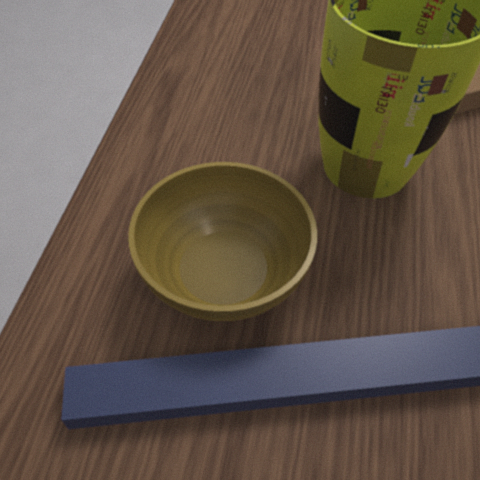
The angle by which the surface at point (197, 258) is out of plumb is 90 deg.
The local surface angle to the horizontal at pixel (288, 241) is 51 deg.
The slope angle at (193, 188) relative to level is 70 deg.
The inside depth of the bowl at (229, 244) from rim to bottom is 39 mm.
